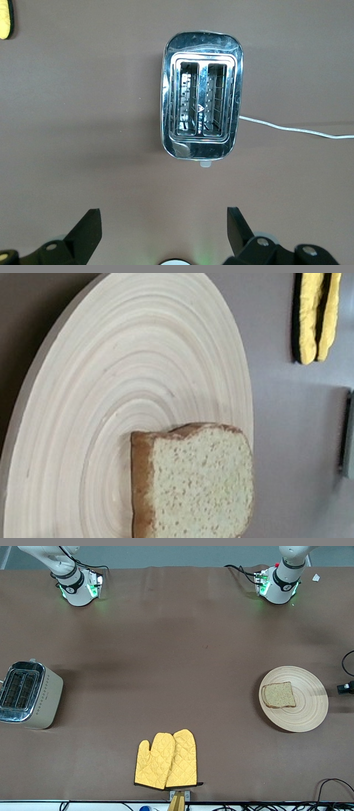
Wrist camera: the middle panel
Query: Give me the depth of the bread at (198,498). In inches, please. No need to be exact.
Result: 14
Query: At what distance from the camera does the plate at (99,398) appear in inches? No need to be exact.
Result: 11
Query: I'm trying to tell which is farther from the camera, the spot at pixel (223,430) or the spot at pixel (153,394).
Result: spot at pixel (223,430)
Query: Tell me the distance from the camera to the spot at pixel (195,372). In inches, please. No need to be exact.
Result: 15
Query: Tell me how far it is between the spot at pixel (195,372) and the plate at (99,398). In inches, please. No need to be exact.
Result: 5
